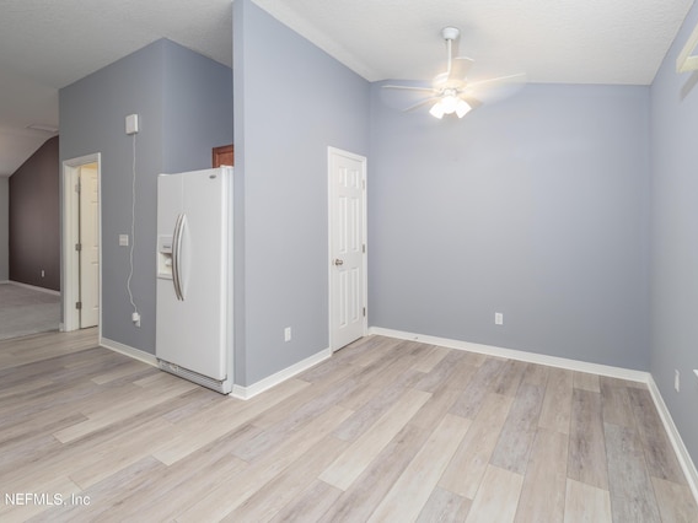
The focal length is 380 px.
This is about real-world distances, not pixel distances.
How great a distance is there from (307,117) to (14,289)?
8.44m

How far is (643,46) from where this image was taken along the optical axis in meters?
2.67

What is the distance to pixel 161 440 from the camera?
7.73 ft

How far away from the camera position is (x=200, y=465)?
210 cm

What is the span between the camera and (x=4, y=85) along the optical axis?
4.54 m

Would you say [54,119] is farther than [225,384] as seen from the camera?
Yes

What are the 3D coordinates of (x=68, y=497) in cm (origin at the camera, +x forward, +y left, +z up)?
(185, 136, -114)

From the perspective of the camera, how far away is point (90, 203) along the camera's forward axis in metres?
4.91

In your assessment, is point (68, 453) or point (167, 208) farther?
point (167, 208)

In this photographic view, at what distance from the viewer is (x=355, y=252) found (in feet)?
14.5

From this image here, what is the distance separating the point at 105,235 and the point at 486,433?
4136 mm

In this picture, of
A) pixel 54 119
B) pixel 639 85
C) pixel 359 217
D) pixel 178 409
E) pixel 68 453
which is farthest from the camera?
pixel 54 119

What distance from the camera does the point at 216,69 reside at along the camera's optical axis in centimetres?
399

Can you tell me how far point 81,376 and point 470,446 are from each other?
324cm

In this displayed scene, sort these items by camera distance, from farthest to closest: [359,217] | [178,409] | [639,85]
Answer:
[359,217], [639,85], [178,409]

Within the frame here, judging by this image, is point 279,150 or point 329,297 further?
point 329,297

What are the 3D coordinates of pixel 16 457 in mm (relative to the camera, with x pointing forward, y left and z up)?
(2171, 1881, -1110)

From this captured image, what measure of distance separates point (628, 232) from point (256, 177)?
321cm

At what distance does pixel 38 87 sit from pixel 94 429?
437 cm

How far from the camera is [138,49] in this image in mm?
3708

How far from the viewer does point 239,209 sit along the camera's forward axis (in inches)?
116

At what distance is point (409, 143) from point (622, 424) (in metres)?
3.24

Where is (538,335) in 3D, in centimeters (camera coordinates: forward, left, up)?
(376, -186, -73)
